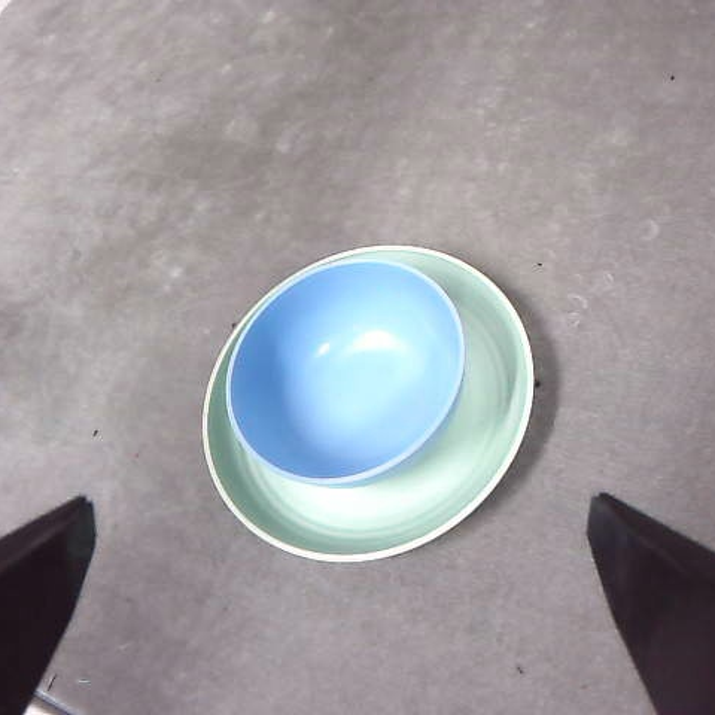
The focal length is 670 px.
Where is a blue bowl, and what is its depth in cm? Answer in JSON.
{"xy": [347, 365], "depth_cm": 42.6}
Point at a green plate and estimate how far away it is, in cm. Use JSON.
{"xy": [383, 517], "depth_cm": 37.2}
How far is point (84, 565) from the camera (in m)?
0.120
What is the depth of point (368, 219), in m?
0.478
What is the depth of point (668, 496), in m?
0.329
